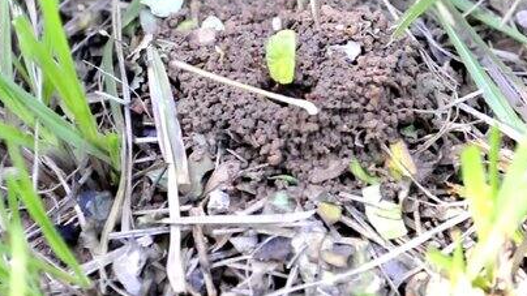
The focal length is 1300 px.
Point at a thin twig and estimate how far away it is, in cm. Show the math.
Pixel: (248, 88)
Opposite edges: (170, 61), (317, 110)
Apparent span = √((317 − 170)² + (110 − 61)²) = 155 px
Actual span ≈ 4.7 cm
Depth = focal length × actual span / apparent span = 1300 × 4.7 / 155 = 39.4 cm
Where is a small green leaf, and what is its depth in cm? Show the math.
Pixel: (282, 56)
Opposite edges: (281, 82), (283, 30)
Apparent span = √((283 − 281)² + (82 − 30)²) = 52 px
Actual span ≈ 1.6 cm
Depth = focal length × actual span / apparent span = 1300 × 1.6 / 52 = 40.0 cm
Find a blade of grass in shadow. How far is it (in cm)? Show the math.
Pixel: (43, 218)
Opposite edges: (8, 146), (82, 286)
Apparent span = √((82 − 8)² + (286 − 146)²) = 158 px
Actual span ≈ 4.4 cm
Depth = focal length × actual span / apparent span = 1300 × 4.4 / 158 = 36.2 cm
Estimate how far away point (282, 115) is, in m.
0.401
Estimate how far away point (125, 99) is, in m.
0.422
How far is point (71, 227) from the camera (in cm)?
39.9
